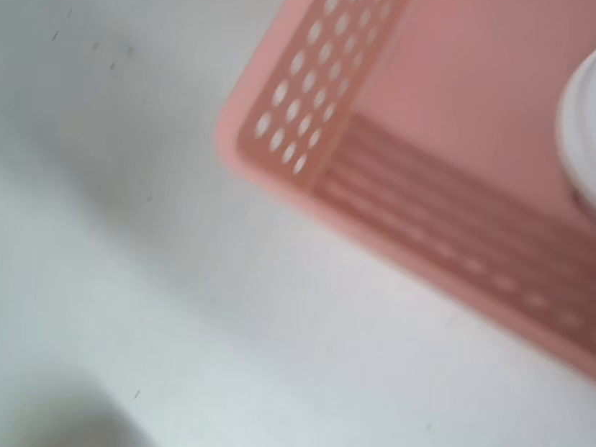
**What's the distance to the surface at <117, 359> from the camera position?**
0.280 m

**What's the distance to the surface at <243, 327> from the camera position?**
0.263 m

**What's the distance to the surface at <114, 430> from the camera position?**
0.273 m

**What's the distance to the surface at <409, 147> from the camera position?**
0.255 m

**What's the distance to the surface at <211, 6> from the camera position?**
0.311 m

